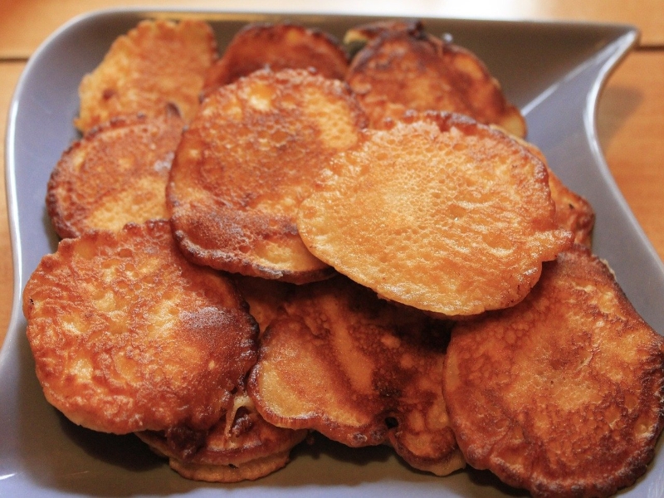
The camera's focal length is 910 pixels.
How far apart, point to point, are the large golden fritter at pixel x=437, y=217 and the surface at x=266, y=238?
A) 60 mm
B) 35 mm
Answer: A
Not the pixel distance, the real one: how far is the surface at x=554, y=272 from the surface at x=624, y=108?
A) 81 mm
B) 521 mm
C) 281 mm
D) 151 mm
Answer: D
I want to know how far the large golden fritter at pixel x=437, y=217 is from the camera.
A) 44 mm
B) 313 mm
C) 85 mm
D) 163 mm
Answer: B
